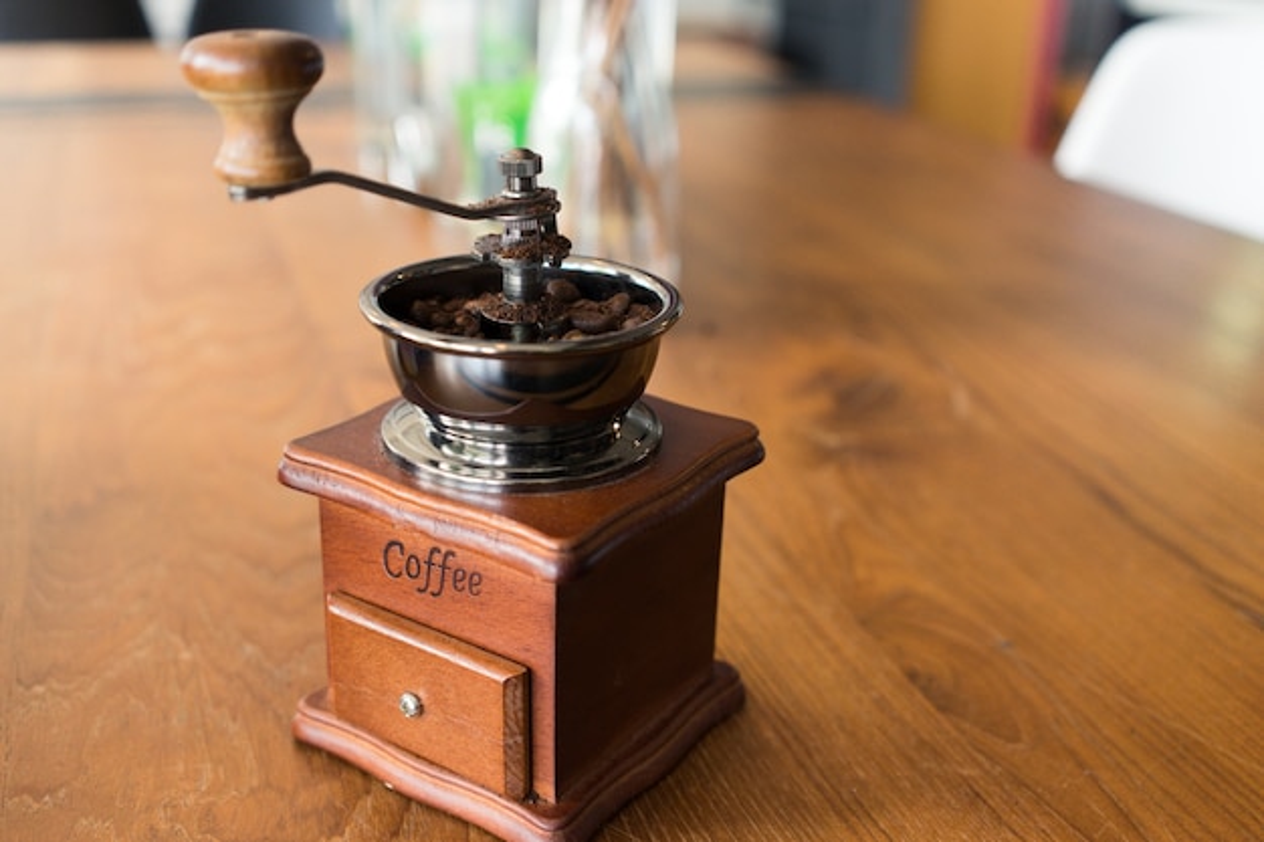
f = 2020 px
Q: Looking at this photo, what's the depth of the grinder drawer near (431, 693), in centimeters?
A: roughly 61.8 cm
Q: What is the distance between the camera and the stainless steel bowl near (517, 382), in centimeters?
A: roughly 58.5 cm
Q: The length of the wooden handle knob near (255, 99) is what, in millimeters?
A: roughly 44 mm
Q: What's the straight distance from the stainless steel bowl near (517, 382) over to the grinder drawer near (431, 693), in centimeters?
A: roughly 10.4 cm
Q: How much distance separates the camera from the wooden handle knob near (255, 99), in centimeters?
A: roughly 55.9 cm
